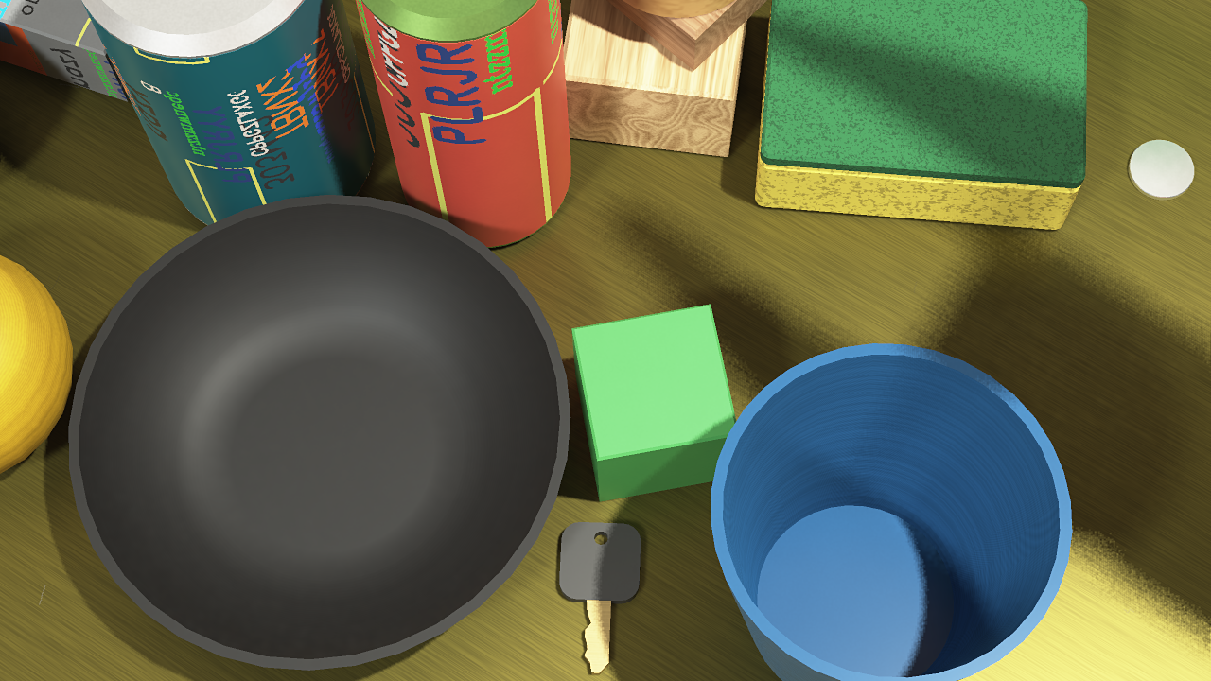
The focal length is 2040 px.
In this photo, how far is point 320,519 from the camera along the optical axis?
592 mm

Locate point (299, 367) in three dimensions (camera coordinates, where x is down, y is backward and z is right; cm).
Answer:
(0.8, -60.9, -9.2)

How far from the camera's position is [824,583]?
583 mm

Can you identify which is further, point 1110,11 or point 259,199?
point 1110,11

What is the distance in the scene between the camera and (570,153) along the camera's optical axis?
62.2 centimetres

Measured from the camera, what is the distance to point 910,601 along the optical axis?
1.904ft

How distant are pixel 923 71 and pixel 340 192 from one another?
0.179 meters

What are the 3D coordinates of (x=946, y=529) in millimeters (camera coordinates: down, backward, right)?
(53, -574, 96)

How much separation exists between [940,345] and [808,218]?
57 millimetres

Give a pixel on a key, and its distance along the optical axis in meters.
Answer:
(600,578), 0.585 meters

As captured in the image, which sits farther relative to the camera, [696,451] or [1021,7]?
[1021,7]

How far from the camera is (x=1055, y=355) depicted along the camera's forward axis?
612 millimetres

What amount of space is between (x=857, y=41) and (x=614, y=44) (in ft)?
0.240

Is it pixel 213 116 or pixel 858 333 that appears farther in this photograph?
pixel 858 333

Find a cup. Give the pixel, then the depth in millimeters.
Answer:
[889,517], 590 millimeters

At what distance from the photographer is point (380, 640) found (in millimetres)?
556

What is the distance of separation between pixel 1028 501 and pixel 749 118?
178 mm

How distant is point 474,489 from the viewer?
59.1 centimetres

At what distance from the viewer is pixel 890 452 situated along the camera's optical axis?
0.560 metres
